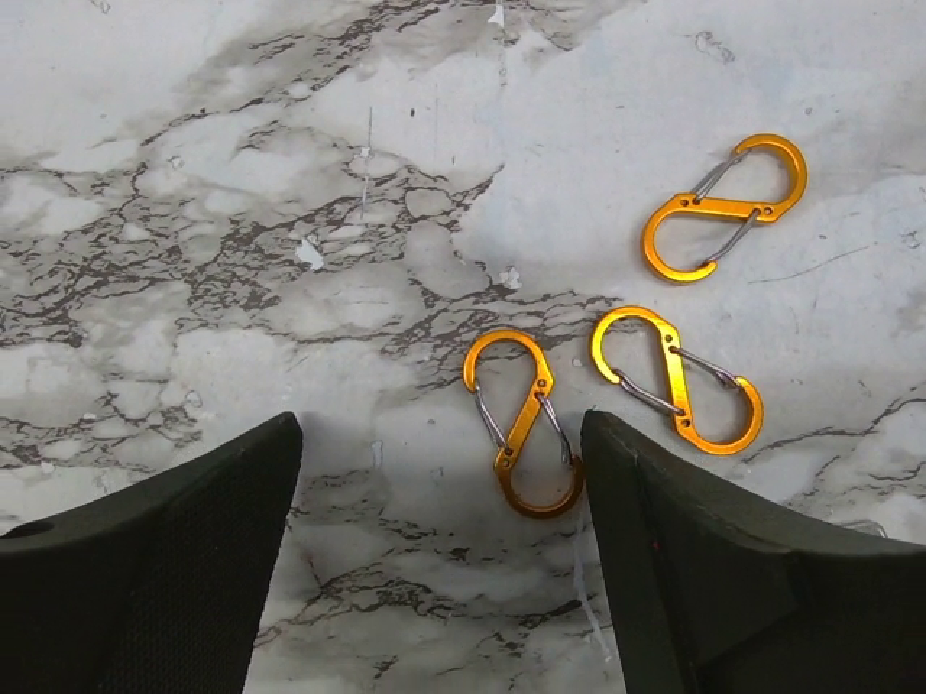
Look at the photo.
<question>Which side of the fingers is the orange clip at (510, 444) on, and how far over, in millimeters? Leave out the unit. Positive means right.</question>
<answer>18</answer>
